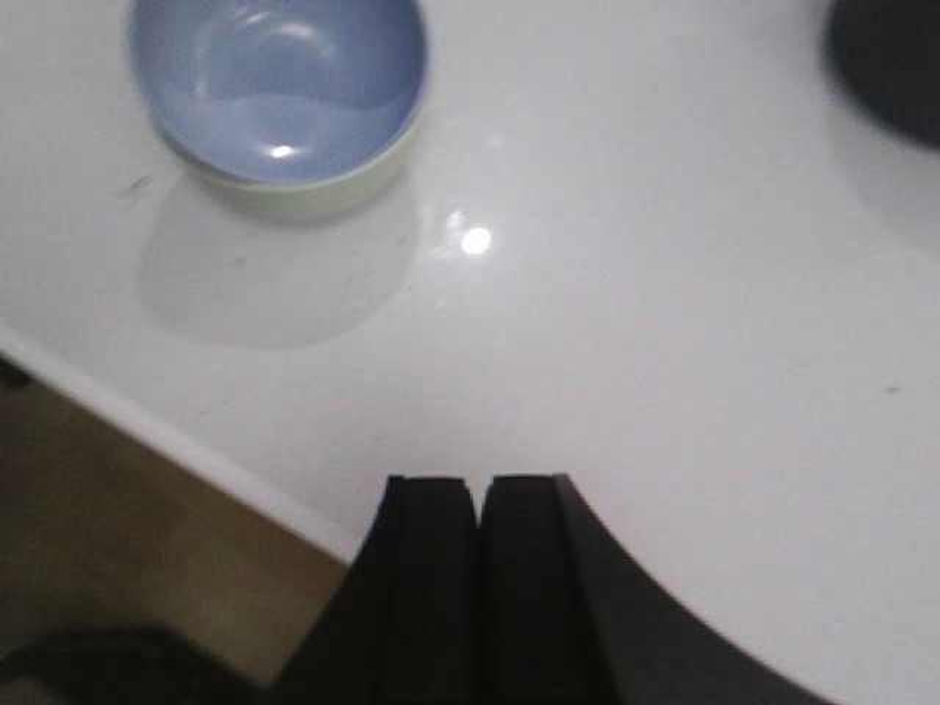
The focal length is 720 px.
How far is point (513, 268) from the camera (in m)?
0.38
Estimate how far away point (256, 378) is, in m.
0.34
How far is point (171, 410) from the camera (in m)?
0.33
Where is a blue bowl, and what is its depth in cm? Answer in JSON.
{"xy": [285, 94], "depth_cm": 39.1}
